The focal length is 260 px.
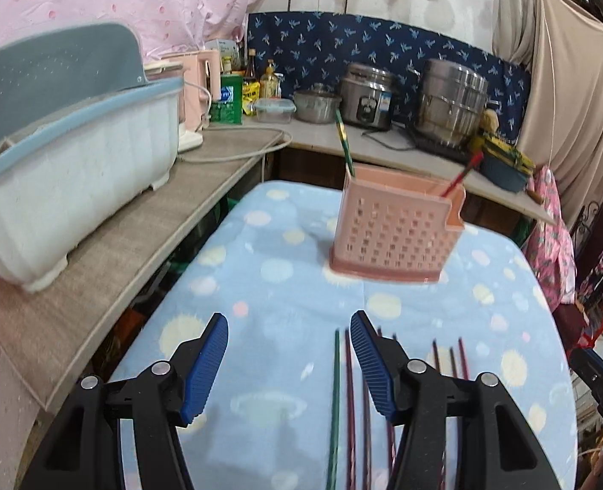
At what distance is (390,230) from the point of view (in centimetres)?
32.5

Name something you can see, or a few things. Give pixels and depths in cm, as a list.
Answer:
- white dish bin (70, 183): 20.0 cm
- spotted blue cloth (270, 269): 37.3 cm
- grey counter (124, 260): 26.6 cm

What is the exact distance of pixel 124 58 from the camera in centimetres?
31.6

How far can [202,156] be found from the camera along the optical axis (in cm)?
52.0

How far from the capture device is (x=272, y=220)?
46.5 cm

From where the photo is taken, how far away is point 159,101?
0.293 m

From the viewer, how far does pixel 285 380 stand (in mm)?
249

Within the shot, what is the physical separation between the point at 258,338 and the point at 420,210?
25.0cm

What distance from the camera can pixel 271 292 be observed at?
339mm

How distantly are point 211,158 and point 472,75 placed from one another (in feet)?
2.961

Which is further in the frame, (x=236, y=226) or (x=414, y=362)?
(x=236, y=226)

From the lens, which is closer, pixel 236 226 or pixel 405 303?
pixel 405 303

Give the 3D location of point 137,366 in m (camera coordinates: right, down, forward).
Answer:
(-0.183, 0.137, 0.229)

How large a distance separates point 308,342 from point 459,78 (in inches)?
37.35

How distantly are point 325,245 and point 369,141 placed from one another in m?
0.558

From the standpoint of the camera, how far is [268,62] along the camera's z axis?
93.2 centimetres

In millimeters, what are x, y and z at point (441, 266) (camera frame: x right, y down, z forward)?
(219, 33, 368)

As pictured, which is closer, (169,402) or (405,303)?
(169,402)
